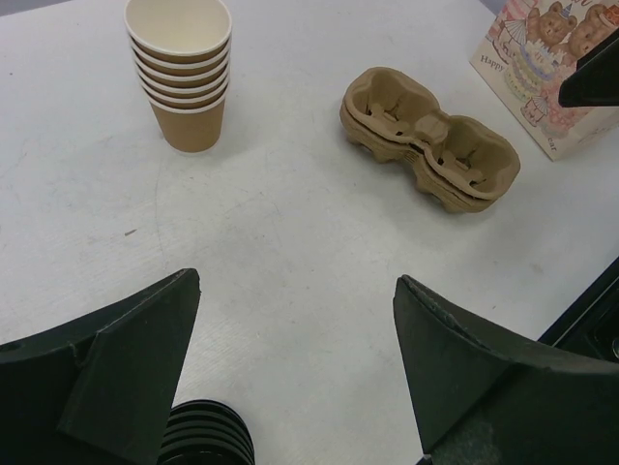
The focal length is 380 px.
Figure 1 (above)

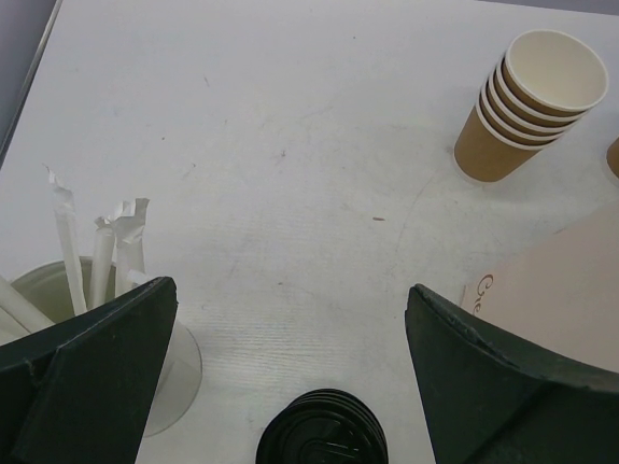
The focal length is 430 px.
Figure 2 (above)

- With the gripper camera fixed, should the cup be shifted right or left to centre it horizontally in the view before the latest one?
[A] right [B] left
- A
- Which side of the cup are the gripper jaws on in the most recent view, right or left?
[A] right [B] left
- B
